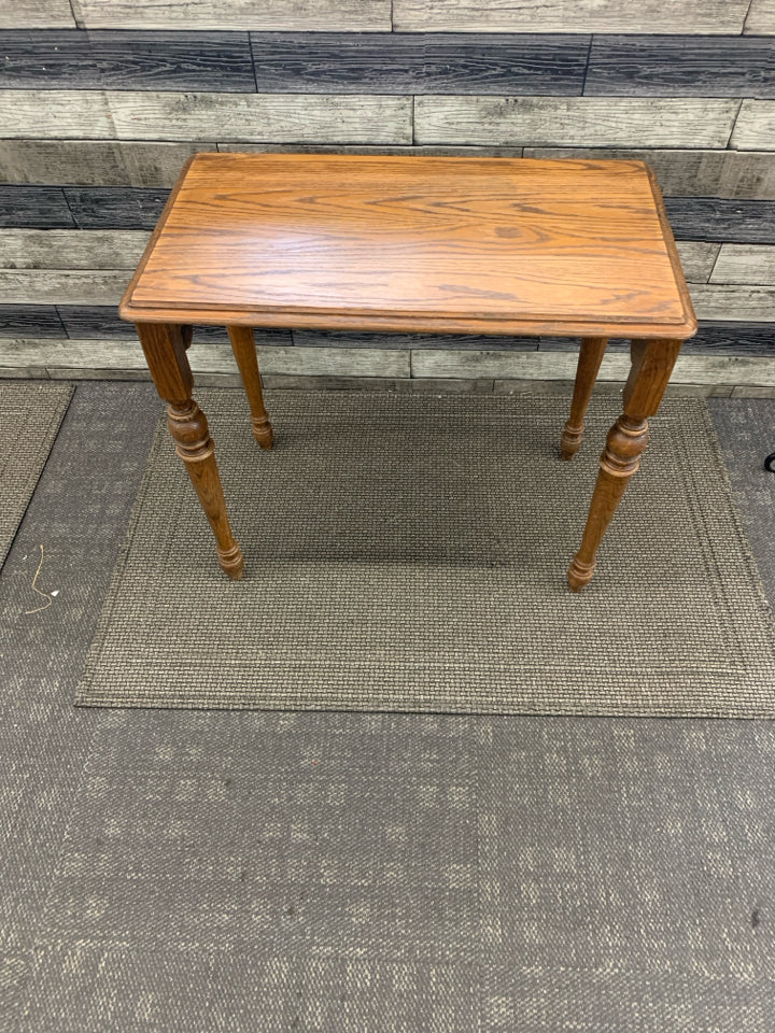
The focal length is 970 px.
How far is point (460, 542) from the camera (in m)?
1.48
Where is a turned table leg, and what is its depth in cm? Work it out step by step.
Location: (189, 430)
Endpoints: (155, 323), (237, 579)
Span in pixels = sqrt((237 - 155)^2 + (579 - 323)^2) = 269 px
Physical span: about 33.5 cm
Depth = focal length * physical span / span in pixels = 970 * 33.5 / 269 = 120.8 cm
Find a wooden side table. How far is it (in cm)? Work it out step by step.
Location: (412, 279)
Endpoints: (137, 274), (688, 292)
Span in pixels = sqrt((688 - 137)^2 + (292 - 274)^2) = 551 px
Physical span: about 64.5 cm
Depth = focal length * physical span / span in pixels = 970 * 64.5 / 551 = 113.5 cm
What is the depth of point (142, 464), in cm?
160.3
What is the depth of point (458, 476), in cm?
157.0
